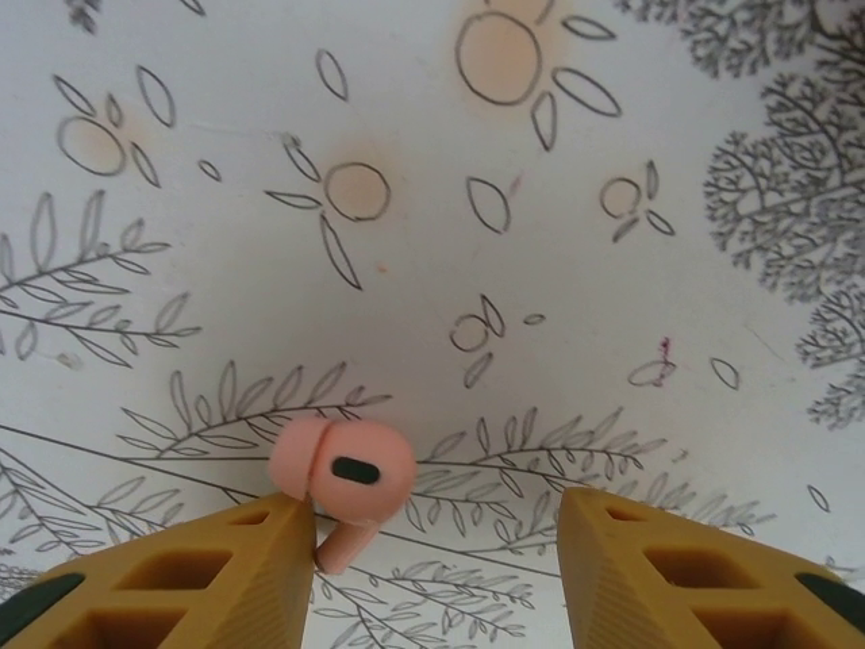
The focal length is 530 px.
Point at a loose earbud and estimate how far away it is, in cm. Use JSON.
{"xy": [345, 471], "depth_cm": 7.9}
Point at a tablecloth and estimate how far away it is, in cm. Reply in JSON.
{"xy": [608, 271], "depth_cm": 7.7}
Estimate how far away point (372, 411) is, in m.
0.086
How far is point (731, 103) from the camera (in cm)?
6.8
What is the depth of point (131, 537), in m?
0.095
